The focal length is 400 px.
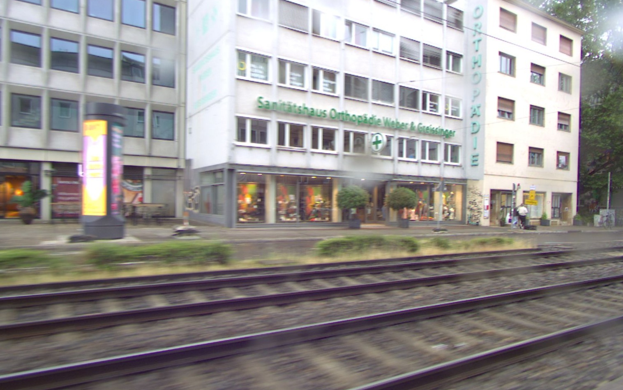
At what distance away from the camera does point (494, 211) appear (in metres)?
32.0

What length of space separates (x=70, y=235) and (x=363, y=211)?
18.3m

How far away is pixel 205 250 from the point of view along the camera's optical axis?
836 centimetres

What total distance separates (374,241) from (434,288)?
3814mm

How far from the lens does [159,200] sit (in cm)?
2430

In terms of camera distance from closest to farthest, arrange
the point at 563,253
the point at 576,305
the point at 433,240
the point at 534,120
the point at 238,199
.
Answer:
1. the point at 576,305
2. the point at 433,240
3. the point at 563,253
4. the point at 238,199
5. the point at 534,120

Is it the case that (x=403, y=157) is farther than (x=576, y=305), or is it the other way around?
(x=403, y=157)

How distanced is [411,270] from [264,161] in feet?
45.4

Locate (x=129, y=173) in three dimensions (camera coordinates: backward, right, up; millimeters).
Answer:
(-25012, -11547, 1326)

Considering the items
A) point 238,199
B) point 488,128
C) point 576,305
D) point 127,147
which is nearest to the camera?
point 576,305

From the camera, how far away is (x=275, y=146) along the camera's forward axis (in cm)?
2241

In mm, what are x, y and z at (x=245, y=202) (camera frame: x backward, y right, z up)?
(-22036, -3621, -408)

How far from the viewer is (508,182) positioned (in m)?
32.4

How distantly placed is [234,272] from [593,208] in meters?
45.4

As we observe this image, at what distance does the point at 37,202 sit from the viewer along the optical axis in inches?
871

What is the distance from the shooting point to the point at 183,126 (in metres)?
26.6

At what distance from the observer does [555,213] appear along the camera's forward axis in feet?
122

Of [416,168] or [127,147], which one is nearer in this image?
[127,147]

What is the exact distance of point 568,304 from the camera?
6898 mm

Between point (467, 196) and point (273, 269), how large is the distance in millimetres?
25865

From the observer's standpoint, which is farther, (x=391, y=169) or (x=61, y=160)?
(x=391, y=169)

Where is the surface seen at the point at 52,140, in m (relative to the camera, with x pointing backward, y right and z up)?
(-22.21, -14.73, 3.01)

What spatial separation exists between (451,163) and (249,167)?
663 inches
